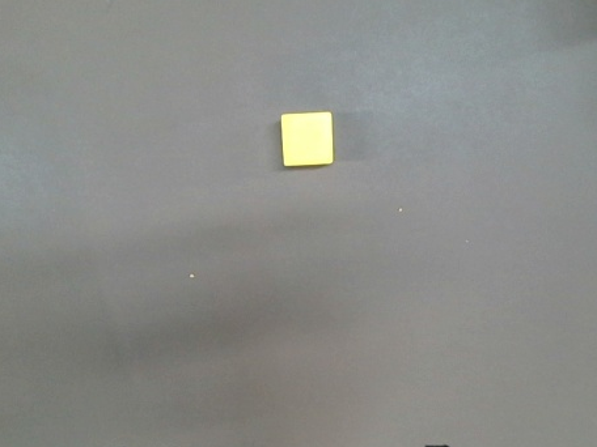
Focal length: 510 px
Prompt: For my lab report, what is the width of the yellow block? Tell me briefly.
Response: The yellow block is approximately 52 mm in width.

